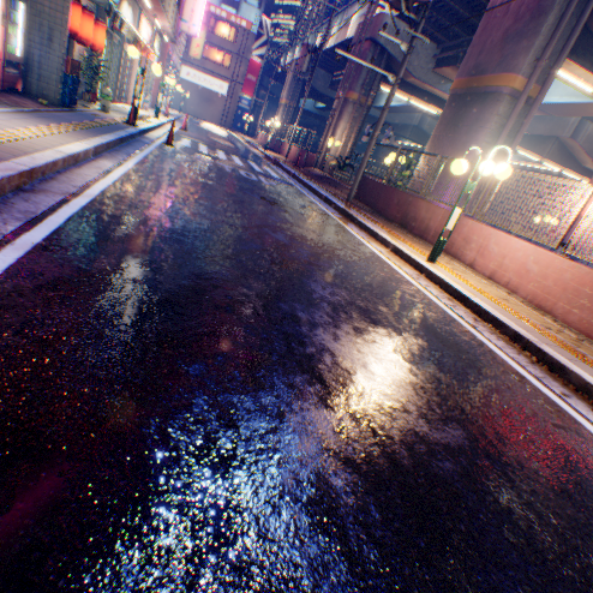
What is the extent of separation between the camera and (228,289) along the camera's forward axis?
3644mm

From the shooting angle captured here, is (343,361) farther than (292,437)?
Yes

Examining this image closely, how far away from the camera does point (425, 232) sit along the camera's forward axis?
1098 centimetres

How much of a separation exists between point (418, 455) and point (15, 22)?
12.4 metres

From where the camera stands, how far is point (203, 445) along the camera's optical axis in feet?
5.99

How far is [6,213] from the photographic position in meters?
3.41

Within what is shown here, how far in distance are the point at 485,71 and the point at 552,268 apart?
29.0ft

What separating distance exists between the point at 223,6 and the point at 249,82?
30.1 meters

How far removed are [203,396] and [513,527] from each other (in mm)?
1833

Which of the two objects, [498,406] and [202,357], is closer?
[202,357]

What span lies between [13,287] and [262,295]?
6.64ft

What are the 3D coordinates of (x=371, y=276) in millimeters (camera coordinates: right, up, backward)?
(1175, 302, -6102)

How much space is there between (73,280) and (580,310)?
24.3 ft

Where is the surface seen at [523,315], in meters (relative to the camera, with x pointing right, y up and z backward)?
(3.75, -0.32, -6.46)

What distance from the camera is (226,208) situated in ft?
22.8

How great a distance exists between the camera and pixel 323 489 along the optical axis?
6.08 ft

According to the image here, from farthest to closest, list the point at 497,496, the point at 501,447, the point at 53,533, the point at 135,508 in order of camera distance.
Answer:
the point at 501,447 → the point at 497,496 → the point at 135,508 → the point at 53,533

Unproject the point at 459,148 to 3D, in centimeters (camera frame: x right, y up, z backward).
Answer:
(541, 493, -1314)

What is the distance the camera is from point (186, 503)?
1.53 metres

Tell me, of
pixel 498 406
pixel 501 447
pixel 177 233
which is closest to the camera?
pixel 501 447

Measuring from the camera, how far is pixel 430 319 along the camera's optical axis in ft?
16.7

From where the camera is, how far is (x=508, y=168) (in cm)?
711

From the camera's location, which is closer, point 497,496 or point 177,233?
point 497,496
